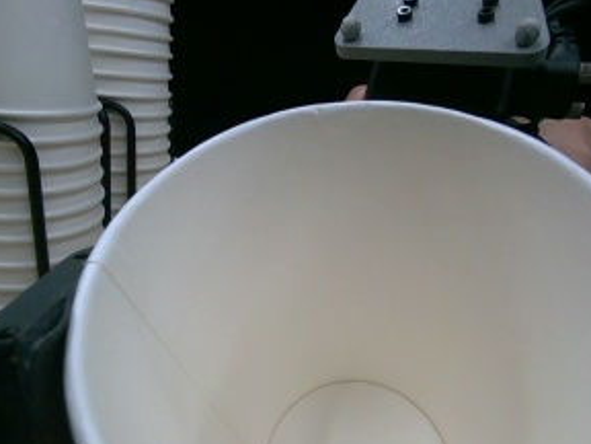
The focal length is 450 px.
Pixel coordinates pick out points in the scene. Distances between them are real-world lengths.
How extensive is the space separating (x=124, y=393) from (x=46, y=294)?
20 mm

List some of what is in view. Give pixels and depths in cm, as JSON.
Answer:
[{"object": "cup", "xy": [372, 319], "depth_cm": 11.2}]

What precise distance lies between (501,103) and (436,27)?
0.099 ft

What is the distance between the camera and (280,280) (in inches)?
4.19

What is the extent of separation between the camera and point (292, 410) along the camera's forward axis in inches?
4.97

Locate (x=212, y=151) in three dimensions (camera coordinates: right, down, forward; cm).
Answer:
(-1.7, -1.4, 8.9)

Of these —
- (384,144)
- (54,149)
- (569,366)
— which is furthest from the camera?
(54,149)

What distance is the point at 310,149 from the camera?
0.097 metres

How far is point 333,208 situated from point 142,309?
0.047m

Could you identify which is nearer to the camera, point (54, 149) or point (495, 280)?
point (495, 280)

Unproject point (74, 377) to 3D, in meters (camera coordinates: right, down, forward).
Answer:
(-0.029, 0.021, 0.058)

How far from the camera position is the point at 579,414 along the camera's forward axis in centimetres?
6.7

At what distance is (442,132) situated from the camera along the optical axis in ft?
0.289

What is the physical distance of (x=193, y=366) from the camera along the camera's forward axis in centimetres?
9.1

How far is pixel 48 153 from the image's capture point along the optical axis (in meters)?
0.239

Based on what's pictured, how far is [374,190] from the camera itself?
100 millimetres

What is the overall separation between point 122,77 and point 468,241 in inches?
11.29

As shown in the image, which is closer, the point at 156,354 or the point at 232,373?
the point at 156,354
